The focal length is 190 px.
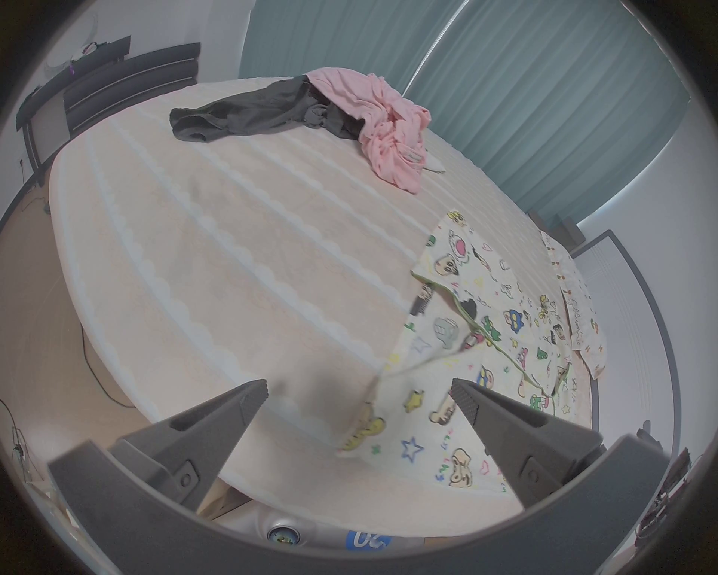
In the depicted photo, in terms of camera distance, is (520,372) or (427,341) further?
(520,372)

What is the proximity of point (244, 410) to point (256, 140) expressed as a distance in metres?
0.39

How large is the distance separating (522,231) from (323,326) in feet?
3.07

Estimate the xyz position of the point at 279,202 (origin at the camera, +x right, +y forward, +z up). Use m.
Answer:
(-0.097, 0.218, 0.104)

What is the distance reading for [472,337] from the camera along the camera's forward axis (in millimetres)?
229

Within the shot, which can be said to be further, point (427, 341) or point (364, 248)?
point (364, 248)

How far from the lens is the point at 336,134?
372mm

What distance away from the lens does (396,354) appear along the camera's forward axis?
0.19 m

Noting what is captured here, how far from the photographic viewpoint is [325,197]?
254mm

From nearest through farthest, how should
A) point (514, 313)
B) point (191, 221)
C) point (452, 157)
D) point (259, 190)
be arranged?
point (191, 221) → point (259, 190) → point (514, 313) → point (452, 157)

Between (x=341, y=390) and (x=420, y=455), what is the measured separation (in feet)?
0.32

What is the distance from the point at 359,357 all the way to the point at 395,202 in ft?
0.87

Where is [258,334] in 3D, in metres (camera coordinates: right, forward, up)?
(-0.081, 0.144, -0.038)

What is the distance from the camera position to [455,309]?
0.816ft

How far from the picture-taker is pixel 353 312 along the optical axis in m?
0.19

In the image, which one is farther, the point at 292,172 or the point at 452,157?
the point at 452,157

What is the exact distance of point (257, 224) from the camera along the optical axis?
0.19m

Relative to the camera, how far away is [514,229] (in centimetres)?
61.6

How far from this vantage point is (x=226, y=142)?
231 mm

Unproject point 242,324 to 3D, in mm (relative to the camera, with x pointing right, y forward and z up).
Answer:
(-94, 142, -30)

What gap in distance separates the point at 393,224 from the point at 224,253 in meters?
0.23

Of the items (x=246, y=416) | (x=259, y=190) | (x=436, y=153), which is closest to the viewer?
(x=246, y=416)

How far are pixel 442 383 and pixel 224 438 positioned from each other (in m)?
0.17
